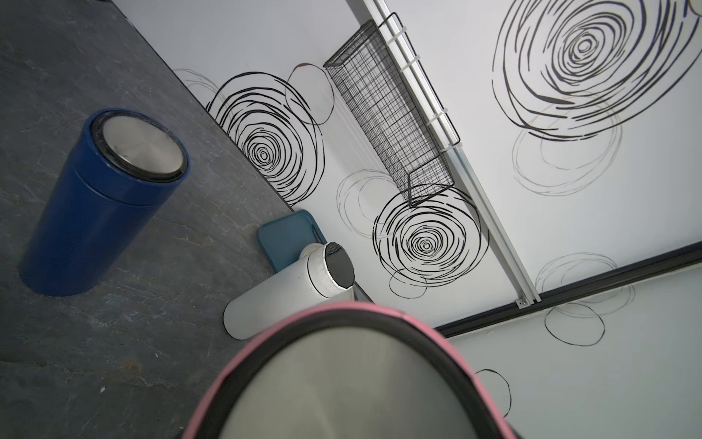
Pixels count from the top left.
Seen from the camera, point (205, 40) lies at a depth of 54.4 cm.
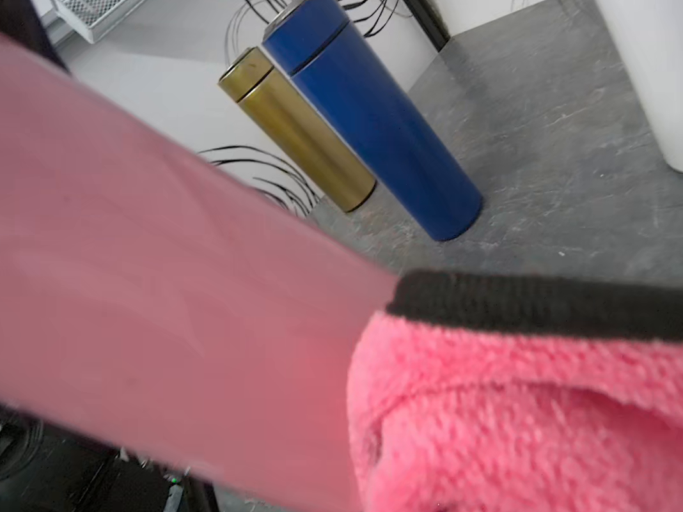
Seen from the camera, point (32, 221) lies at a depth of 10.0 cm.
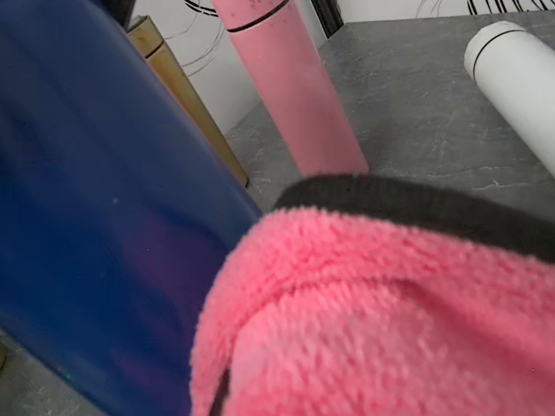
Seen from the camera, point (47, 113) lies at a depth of 8.0 cm.
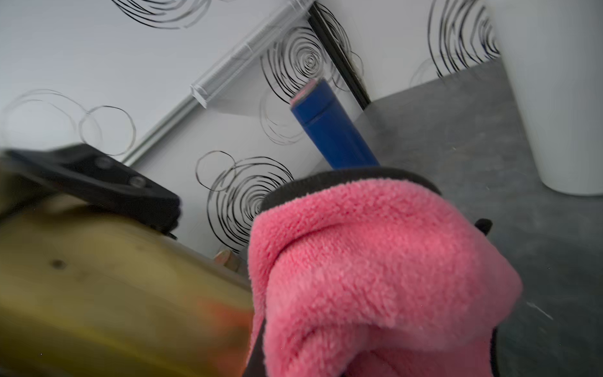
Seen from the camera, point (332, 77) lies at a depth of 80.5 cm.
